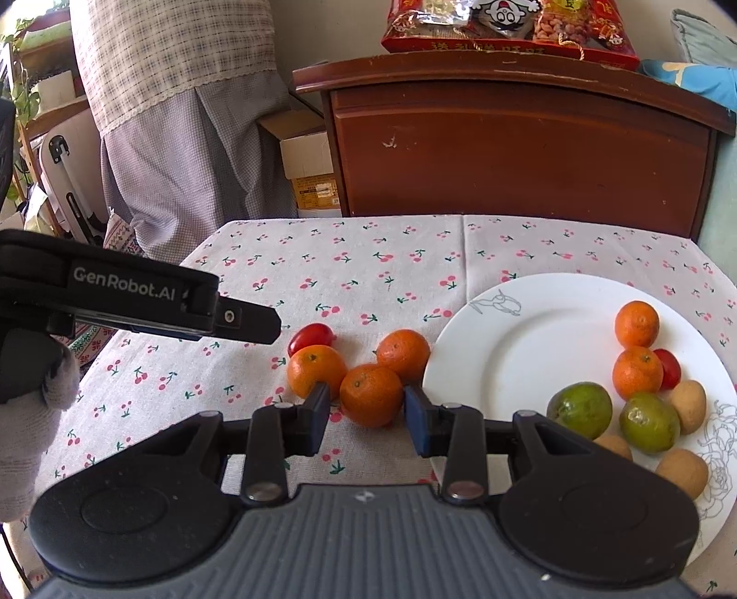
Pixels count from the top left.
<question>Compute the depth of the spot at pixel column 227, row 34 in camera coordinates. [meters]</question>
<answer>0.382 meters</answer>
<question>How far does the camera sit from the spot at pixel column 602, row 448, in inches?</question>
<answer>2.4 inches</answer>
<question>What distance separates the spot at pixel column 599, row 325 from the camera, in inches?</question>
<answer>7.3 inches</answer>
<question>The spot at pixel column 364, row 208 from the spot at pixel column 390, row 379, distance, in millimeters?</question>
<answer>290 millimeters</answer>
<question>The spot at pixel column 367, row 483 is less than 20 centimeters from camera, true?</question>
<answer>yes</answer>
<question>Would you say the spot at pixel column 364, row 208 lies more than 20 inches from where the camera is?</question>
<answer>no</answer>
